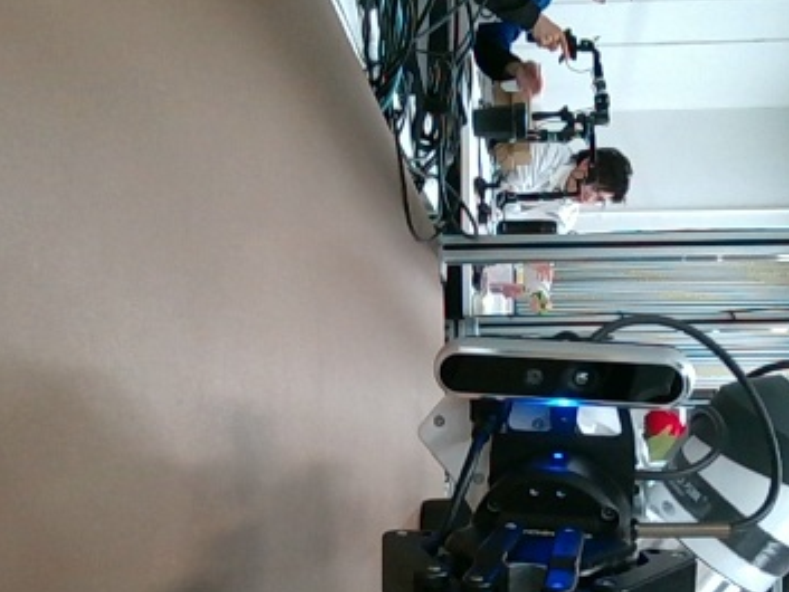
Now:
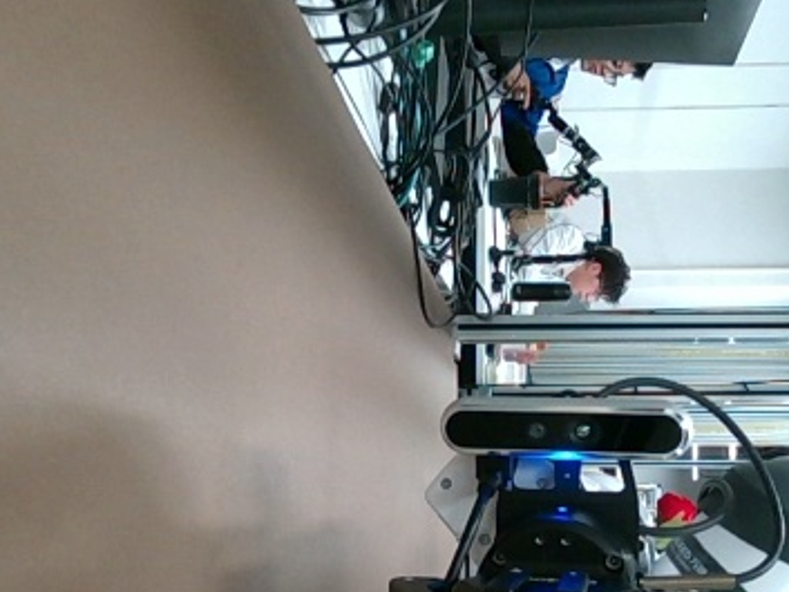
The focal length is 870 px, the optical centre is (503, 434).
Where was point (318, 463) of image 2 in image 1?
[305, 347]
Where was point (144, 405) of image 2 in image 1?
[128, 240]
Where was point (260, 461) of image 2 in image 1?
[246, 329]
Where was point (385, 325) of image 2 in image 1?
[370, 226]
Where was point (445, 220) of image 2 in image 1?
[429, 133]
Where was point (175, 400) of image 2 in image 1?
[159, 244]
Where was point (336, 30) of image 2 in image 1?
out of view
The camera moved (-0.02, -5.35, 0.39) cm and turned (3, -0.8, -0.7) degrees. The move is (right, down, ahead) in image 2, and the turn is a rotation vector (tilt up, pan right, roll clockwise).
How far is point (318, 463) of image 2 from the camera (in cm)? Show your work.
Same point in image 1: (305, 347)
Lens distortion: small
With the camera's turn undone = (305, 347) rotated by (-3, 0.8, 0.7) degrees = (319, 391)
Parallax in y = 391 - 463 = -72 px
Pixels from centre = 391 - 434 = -43 px
Depth = (focal length × move down - pixels from centre × move ahead) / parallax = (870 × (-5.35) - (-43) × 0.39) / (-72) = (-4654.5 - (-16.77)) / (-72) = -4637.73 / (-72) = 64.4 cm
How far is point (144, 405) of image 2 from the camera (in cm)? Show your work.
Same point in image 1: (128, 240)
Lens distortion: small
With the camera's turn undone = (128, 240) rotated by (-3, 0.8, 0.7) degrees = (148, 284)
Parallax in y = 284 - 405 = -121 px
Pixels from centre = 284 - 434 = -150 px
Depth = (focal length × move down - pixels from centre × move ahead) / parallax = (870 × (-5.35) - (-150) × 0.39) / (-121) = (-4654.5 - (-58.5)) / (-121) = -4596 / (-121) = 38.0 cm
